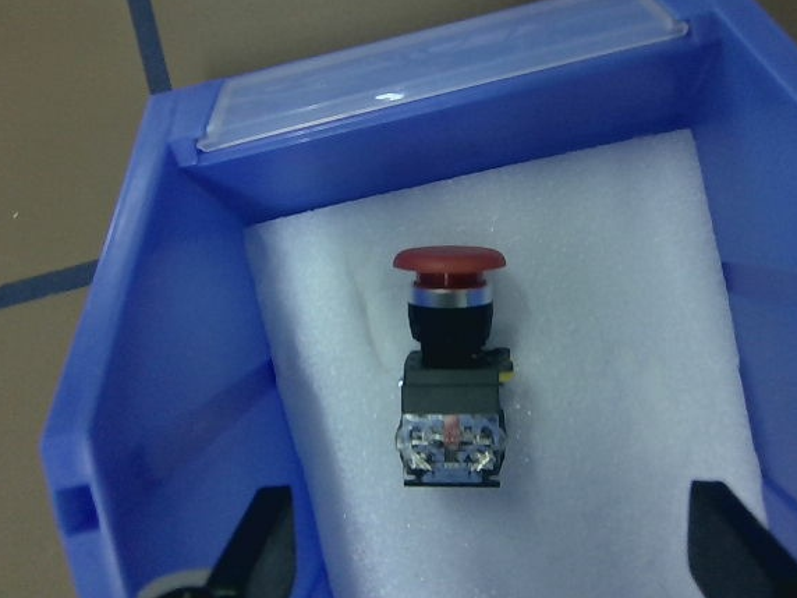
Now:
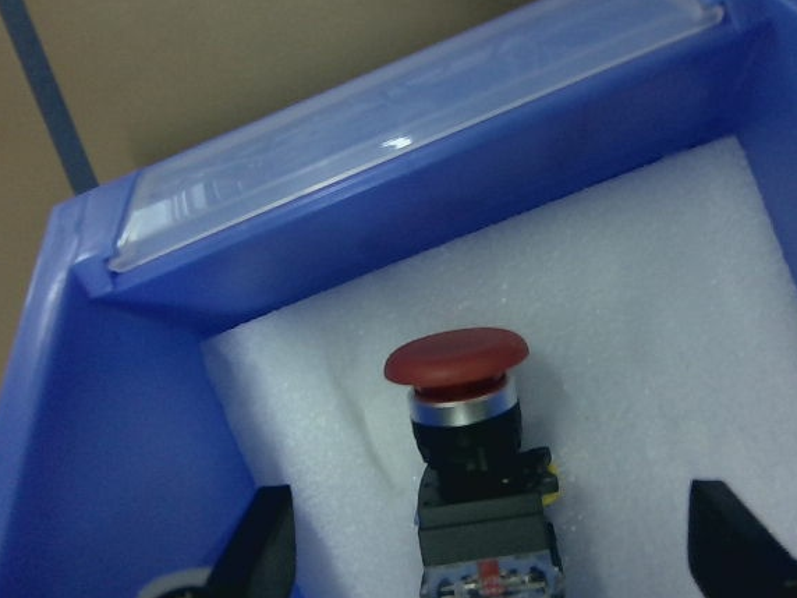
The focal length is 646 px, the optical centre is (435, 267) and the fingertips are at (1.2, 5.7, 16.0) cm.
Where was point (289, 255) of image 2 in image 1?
[331, 163]
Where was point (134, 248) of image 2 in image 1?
[218, 135]
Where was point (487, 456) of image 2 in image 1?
[462, 336]
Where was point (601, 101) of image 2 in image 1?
[588, 80]
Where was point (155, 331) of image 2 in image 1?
[215, 207]
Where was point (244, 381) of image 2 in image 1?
[276, 263]
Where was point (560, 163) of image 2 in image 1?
[551, 128]
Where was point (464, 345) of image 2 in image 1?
[457, 250]
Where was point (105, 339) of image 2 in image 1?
[184, 200]
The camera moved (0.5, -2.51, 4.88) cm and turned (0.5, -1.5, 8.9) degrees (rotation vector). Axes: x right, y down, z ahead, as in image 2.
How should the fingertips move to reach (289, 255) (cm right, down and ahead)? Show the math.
Match in image 1: (331, 163)
Lens distortion: small
Without the rotation = (331, 163) rotated by (-0.5, 1.5, -8.9) degrees = (334, 185)
Parallax in y = 185 - 255 = -70 px
Pixels from centre = 185 - 267 = -82 px
Depth = (focal length * move down - pixels from centre * move ahead) / parallax = (646 * (-2.51) - (-82) * 4.88) / (-70) = (-1621.46 - (-400.16)) / (-70) = -1221.3 / (-70) = 17.4 cm
Right of the camera = (x - centre x) * depth / focal length = (289 - 435) * 17.4 / 646 = -3.9 cm
Down from the camera = (y - centre y) * depth / focal length = (255 - 267) * 17.4 / 646 = -0.3 cm
From the fingertips = (right, down, depth) - fingertips = (-3.9, -0.3, 17.4) - (1.2, 5.7, 16.0) = (-5.1, -6.0, 1.4) cm
If I closed now, would that point be between the fingertips? no
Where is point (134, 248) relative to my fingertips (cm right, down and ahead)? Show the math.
Match in image 1: (218, 135)
Lens distortion: small
Without the rotation = (218, 135) rotated by (-0.5, 1.5, -8.9) degrees = (220, 175)
Parallax in x = 220 - 134 = 86 px
Pixels from centre = 220 - 435 = -215 px
Depth = (focal length * move right - pixels from centre * move ahead) / parallax = (646 * 0.5 - (-215) * 4.88) / 86 = (323 - (-1049.2)) / 86 = 1372.2 / 86 = 16.0 cm
Right of the camera = (x - centre x) * depth / focal length = (134 - 435) * 16.0 / 646 = -7.5 cm
Down from the camera = (y - centre y) * depth / focal length = (248 - 267) * 16.0 / 646 = -0.5 cm
From the fingertips = (right, down, depth) - fingertips = (-7.5, -0.5, 16.0) - (1.2, 5.7, 16.0) = (-8.7, -6.2, 0.0) cm
If I closed now, would that point be between the fingertips? no
